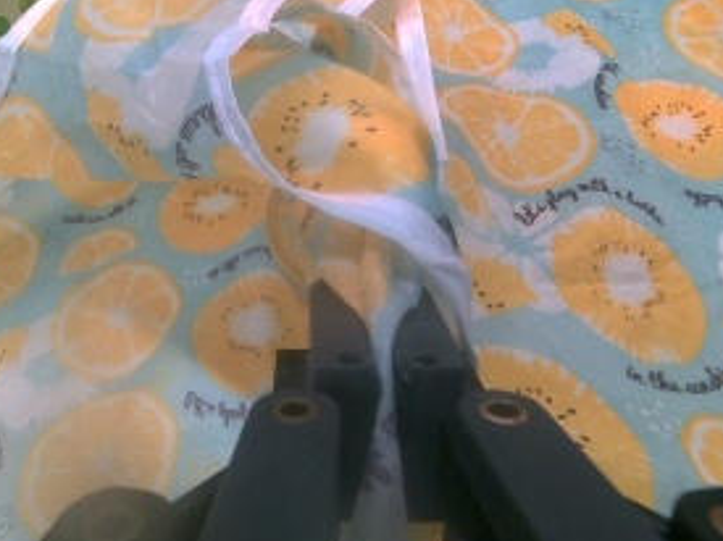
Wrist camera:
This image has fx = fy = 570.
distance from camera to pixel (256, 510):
0.055 m
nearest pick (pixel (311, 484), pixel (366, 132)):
Pixel (311, 484)
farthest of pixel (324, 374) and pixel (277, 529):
Pixel (324, 374)
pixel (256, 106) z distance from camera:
0.161 m
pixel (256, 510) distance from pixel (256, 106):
0.129 m
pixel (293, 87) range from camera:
0.161 m
